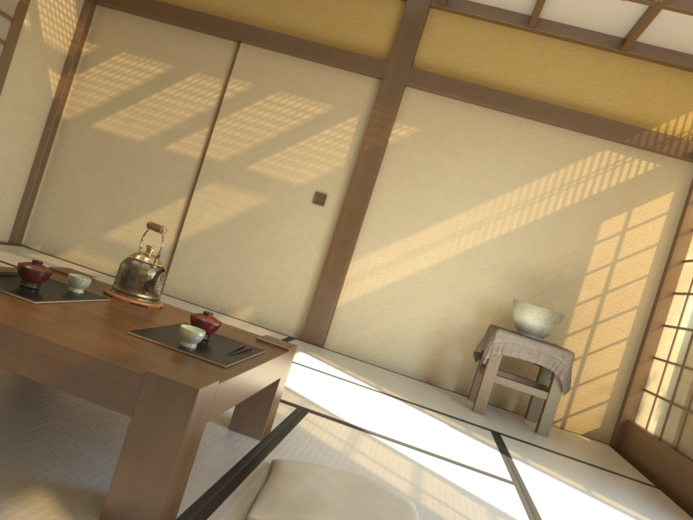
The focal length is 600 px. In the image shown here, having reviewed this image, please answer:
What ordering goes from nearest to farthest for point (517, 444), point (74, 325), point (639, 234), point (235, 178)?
1. point (74, 325)
2. point (517, 444)
3. point (639, 234)
4. point (235, 178)

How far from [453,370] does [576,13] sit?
286cm

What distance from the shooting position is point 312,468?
1.82 m

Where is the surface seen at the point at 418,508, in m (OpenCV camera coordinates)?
(0.24, 0.83, 2.00)

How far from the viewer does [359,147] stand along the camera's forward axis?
4.92 m

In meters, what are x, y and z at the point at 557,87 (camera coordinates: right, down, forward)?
(1.66, -1.36, 4.73)

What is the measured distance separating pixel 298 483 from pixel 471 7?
422cm

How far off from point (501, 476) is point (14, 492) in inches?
80.3

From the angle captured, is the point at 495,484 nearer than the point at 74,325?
No

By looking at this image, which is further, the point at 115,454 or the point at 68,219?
the point at 68,219

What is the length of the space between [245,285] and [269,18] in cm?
226

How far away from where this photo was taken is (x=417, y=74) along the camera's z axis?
4.81 m

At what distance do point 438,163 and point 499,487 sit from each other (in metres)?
2.87

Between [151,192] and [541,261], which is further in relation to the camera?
[151,192]

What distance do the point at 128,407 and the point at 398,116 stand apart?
13.0ft

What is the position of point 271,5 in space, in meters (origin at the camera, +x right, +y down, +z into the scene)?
(-0.64, -2.15, 5.08)

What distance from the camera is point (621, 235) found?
4.61m

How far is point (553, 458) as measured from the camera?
3409 millimetres

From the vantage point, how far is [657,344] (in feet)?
14.7

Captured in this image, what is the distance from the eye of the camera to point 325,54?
16.1 ft

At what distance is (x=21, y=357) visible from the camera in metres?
1.37

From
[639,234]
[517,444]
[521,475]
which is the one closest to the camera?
[521,475]

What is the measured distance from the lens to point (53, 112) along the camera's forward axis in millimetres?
5218
